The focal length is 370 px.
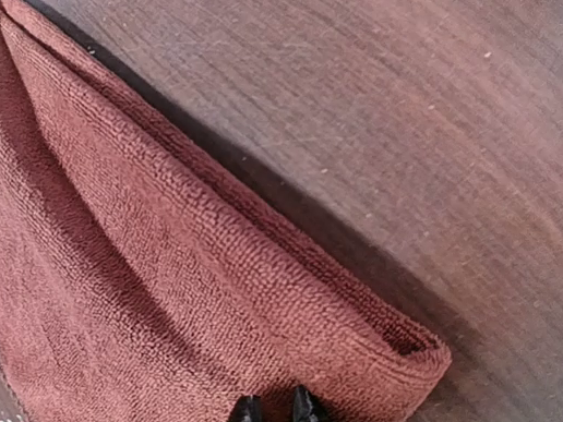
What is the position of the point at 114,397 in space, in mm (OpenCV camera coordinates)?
(-61, 68, 113)

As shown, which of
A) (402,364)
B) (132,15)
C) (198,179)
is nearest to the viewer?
(402,364)

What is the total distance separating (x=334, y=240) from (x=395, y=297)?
0.02 m

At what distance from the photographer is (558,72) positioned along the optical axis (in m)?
0.08

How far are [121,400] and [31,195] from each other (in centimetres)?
8.5

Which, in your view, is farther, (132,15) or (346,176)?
(132,15)

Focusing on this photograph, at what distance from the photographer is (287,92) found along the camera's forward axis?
10.0 centimetres

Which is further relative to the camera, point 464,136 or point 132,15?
point 132,15

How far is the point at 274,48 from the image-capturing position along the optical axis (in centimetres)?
10.2

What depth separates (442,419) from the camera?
3.33 inches

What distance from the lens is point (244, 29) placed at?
0.344 feet

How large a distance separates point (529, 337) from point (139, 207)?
0.12m

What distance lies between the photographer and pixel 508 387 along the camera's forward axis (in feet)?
0.26

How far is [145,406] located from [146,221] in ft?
0.21

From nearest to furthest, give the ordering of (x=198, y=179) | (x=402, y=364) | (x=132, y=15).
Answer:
(x=402, y=364)
(x=198, y=179)
(x=132, y=15)

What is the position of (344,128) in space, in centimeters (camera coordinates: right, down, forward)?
(1.7, -2.2, 9.5)

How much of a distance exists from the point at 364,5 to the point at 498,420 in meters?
0.12

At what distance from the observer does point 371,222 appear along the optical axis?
93mm

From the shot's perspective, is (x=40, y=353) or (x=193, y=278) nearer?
(x=193, y=278)

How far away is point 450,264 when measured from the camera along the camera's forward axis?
0.09 meters

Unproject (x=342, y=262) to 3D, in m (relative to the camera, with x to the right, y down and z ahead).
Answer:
(0.016, 0.013, 0.095)

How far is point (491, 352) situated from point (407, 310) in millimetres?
27

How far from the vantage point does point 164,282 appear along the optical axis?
4.20 inches
